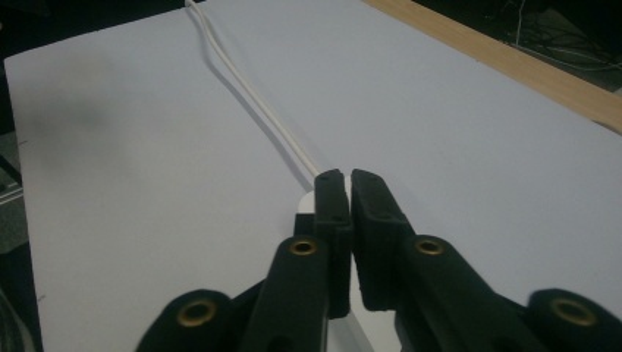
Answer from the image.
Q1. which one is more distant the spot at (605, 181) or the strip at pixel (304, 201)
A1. The spot at (605, 181) is more distant.

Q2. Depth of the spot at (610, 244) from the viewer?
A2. Approximately 24.8 cm.

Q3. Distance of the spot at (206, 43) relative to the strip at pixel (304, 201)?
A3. 32.4 cm

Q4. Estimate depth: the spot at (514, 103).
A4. Roughly 35.2 cm.

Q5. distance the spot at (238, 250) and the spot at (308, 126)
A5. Best guess: 14.9 cm.

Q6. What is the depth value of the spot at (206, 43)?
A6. It's about 44.6 cm away.

